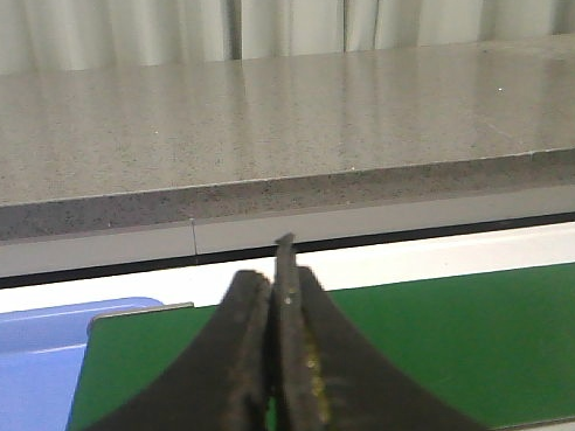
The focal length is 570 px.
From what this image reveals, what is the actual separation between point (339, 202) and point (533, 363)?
28.7cm

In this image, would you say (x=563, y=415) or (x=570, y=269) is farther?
(x=570, y=269)

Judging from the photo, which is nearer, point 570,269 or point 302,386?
point 302,386

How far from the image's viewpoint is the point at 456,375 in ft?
1.23

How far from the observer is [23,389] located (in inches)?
18.31

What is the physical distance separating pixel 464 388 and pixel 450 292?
0.10 meters

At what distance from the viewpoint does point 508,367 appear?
38.1 cm

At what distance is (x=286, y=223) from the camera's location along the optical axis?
632mm

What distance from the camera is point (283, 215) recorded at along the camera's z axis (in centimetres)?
62.6

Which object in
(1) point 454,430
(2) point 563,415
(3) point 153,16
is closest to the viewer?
(1) point 454,430

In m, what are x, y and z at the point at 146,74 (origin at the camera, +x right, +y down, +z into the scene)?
(-0.269, -0.270, 1.074)

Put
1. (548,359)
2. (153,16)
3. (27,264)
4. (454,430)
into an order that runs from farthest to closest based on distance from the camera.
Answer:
(153,16) → (27,264) → (548,359) → (454,430)

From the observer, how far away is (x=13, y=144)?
72.8 centimetres

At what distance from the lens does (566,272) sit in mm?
474

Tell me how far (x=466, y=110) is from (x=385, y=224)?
0.800ft

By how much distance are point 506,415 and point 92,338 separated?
277mm

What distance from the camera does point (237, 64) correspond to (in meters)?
1.12

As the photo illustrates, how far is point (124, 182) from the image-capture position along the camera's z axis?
0.60 metres

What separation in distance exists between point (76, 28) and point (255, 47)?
348 millimetres

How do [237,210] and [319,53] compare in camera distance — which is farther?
[319,53]

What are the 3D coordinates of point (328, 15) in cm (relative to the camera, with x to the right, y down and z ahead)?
(8.4, -40.4, 113.8)

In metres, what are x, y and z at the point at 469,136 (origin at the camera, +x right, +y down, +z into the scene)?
(0.220, -0.097, 0.699)

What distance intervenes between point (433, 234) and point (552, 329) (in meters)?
0.27
